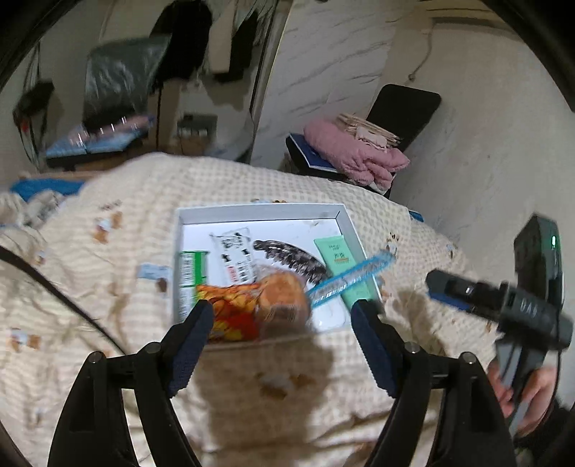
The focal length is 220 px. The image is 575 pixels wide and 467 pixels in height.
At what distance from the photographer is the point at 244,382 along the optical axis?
20.7cm

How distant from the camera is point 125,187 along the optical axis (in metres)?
0.320

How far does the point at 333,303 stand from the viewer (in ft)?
0.886

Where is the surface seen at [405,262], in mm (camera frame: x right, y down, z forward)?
(286, 40, 452)

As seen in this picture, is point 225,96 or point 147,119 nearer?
point 147,119

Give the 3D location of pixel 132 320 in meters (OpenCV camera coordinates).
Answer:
(-0.187, 0.094, 0.220)

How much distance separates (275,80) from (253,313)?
1272 mm

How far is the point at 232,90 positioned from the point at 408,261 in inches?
66.29

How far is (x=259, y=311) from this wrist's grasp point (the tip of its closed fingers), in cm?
11.0

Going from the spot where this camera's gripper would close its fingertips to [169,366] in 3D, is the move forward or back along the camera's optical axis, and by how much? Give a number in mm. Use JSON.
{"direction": "back", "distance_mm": 63}

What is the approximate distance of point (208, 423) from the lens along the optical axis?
17.1cm

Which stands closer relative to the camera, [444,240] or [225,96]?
[444,240]

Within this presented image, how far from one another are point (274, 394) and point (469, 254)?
0.764 m

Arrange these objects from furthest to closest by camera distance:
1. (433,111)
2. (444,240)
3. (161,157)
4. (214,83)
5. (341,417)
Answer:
(214,83), (433,111), (444,240), (161,157), (341,417)

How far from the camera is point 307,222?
1.191 ft

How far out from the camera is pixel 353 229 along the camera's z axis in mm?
328

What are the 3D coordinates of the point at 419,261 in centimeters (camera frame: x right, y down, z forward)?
(34.0, 4.0, 46.8)

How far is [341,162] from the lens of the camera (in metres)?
0.714

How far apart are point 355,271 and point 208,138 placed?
156.4 centimetres

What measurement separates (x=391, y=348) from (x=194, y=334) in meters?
0.086

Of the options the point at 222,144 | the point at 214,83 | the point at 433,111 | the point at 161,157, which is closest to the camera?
the point at 161,157

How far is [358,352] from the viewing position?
266 mm

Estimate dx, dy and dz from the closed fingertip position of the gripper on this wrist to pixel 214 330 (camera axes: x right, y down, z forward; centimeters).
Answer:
(-7.0, 5.4, 8.0)

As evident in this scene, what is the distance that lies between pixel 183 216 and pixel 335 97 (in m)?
1.265

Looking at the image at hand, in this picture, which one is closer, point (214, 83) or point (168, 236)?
point (168, 236)

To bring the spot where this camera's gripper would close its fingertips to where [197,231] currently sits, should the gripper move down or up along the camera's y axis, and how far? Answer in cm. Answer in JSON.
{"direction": "up", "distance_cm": 5.6}

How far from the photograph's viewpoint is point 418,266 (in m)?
0.463
